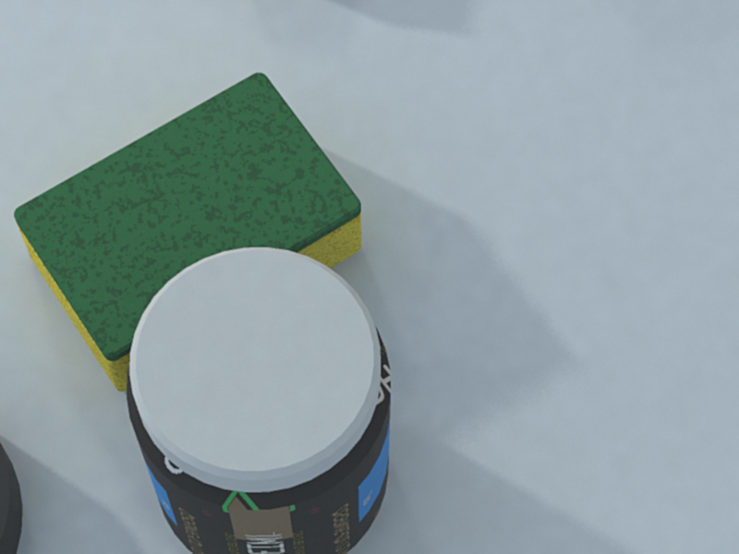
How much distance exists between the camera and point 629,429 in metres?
0.62

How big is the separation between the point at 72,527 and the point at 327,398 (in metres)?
0.14

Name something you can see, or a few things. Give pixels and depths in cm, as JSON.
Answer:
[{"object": "jar", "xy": [261, 405], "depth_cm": 51.1}]

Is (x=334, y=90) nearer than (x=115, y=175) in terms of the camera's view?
No

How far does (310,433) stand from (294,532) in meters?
0.05

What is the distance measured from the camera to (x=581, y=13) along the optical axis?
2.260 feet

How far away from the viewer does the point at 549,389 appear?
0.62m

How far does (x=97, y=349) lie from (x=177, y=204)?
2.24 inches

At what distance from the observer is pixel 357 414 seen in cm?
51.0

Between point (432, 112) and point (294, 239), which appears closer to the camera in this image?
point (294, 239)

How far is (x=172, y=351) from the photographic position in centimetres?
51.8

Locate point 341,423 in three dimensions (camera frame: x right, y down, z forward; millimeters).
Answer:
(-8, 42, 508)

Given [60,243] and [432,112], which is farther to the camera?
[432,112]

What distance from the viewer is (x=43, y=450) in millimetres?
615

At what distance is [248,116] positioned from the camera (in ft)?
2.06

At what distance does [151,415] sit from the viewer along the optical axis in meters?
0.51

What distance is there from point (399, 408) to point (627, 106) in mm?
149

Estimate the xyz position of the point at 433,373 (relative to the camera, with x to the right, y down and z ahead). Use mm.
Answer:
(22, 34, 627)
